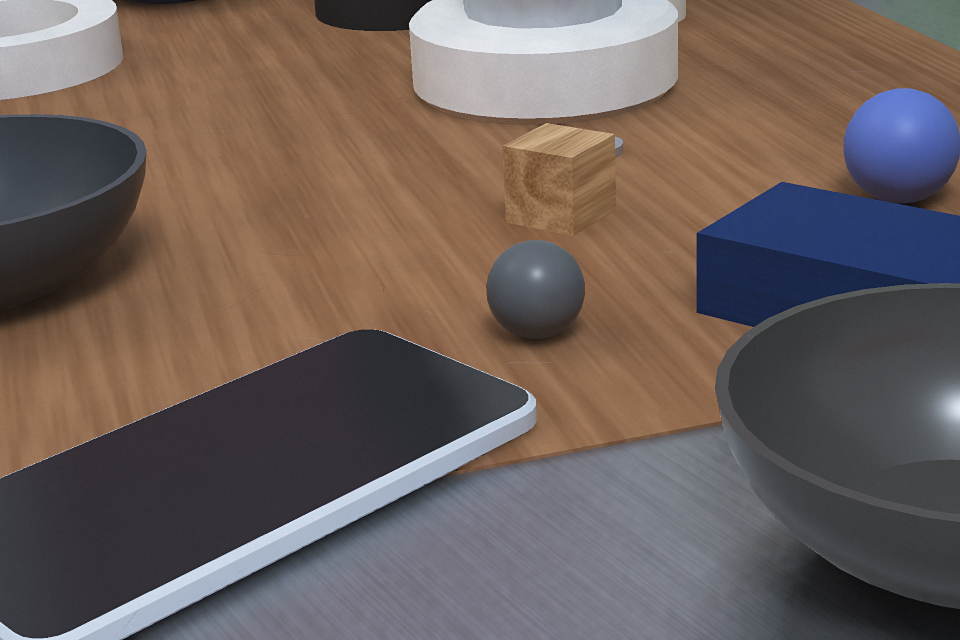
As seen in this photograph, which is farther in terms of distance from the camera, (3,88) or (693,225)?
(3,88)

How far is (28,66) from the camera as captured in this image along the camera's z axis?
774 mm

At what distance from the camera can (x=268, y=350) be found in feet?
1.690

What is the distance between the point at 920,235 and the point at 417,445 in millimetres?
169

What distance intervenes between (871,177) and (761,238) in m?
0.097

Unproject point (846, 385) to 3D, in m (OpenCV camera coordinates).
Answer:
(0.093, 0.017, 0.433)

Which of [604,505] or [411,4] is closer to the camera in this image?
[604,505]

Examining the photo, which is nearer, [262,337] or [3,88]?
[262,337]

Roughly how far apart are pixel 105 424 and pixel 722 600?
0.612 feet

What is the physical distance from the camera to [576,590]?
1.282ft

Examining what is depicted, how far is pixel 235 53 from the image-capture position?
82.8cm

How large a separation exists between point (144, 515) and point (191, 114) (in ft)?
1.171

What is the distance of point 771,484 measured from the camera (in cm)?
36.3

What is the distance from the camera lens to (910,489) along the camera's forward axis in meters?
0.416

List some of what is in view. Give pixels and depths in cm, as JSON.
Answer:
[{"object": "ball", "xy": [535, 289], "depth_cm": 49.5}]

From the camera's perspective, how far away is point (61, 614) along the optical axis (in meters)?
0.375

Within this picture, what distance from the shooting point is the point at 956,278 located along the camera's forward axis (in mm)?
473

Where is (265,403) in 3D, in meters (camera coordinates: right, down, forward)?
(-0.058, 0.023, 0.464)
